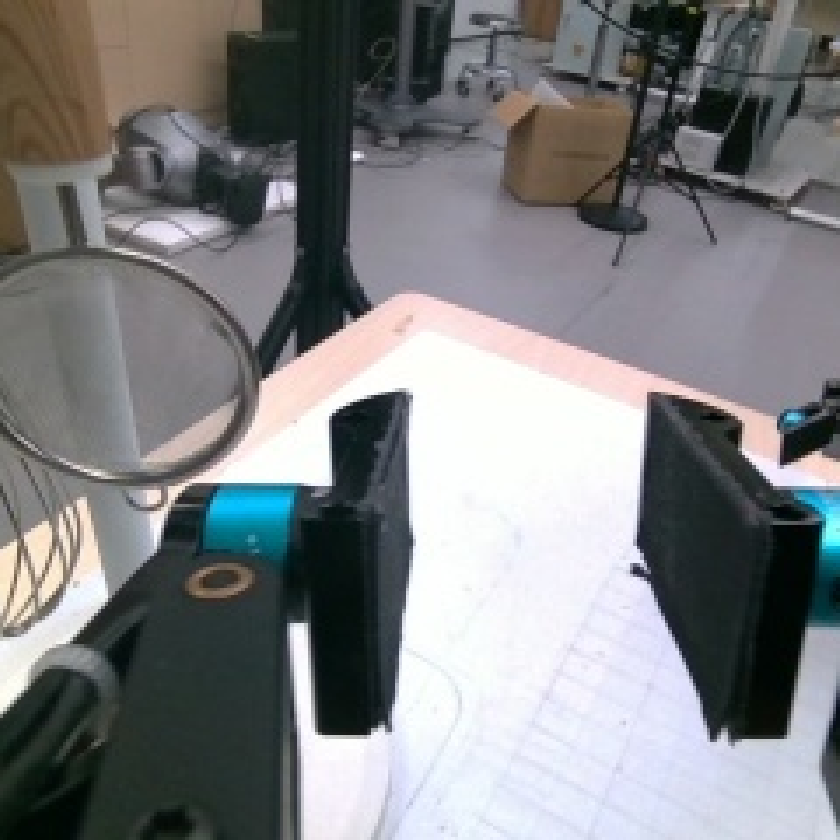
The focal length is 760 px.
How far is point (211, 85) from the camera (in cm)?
318.8
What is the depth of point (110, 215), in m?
2.312
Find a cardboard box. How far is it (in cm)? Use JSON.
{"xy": [565, 138], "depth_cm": 290.1}
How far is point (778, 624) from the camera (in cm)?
7.4
